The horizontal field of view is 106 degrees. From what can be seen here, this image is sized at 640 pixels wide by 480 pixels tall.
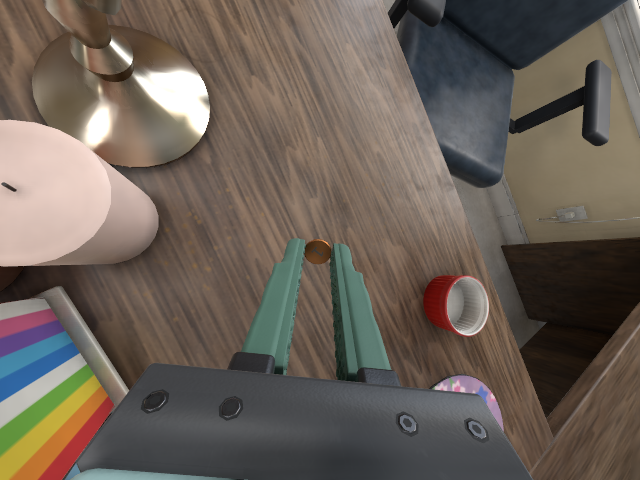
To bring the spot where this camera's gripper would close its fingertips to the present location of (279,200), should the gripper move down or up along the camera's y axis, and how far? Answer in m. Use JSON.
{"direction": "up", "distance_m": 0.061}

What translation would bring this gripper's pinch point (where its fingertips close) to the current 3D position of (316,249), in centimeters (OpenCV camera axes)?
(-0.1, -0.2, -0.3)

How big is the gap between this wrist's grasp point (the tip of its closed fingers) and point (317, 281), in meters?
0.17

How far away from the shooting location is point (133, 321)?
0.26 metres

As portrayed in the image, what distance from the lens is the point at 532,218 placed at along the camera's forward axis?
144.4 centimetres

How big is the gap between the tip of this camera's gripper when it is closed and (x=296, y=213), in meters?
0.17

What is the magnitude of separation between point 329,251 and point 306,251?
0.02 metres

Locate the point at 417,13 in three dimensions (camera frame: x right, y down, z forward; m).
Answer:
(0.208, -0.484, 0.517)

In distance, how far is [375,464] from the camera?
0.04 meters

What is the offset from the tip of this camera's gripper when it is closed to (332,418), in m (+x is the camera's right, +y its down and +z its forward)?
(0.004, 0.029, -0.118)

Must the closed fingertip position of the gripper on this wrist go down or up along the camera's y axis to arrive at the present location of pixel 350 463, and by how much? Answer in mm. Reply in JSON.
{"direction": "down", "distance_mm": 32}

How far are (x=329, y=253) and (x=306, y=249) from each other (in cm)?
1.6

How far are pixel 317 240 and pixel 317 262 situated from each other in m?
0.02

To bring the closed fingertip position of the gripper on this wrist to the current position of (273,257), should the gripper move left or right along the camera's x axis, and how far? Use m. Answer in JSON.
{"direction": "left", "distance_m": 0.059}

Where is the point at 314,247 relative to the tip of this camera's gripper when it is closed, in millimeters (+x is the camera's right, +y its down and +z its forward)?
(-2, -3, -4)

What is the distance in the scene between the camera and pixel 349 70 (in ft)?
1.24

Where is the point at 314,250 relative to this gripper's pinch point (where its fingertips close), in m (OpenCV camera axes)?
(-0.002, -0.001, -0.003)

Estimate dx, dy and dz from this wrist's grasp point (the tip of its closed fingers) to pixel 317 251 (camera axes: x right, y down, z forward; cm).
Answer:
(0.0, -0.1, -0.3)

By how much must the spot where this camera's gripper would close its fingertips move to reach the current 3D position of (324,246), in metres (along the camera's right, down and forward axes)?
(0.005, -0.004, -0.004)

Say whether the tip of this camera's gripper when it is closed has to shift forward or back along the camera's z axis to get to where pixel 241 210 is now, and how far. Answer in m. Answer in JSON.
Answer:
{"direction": "forward", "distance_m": 0.136}
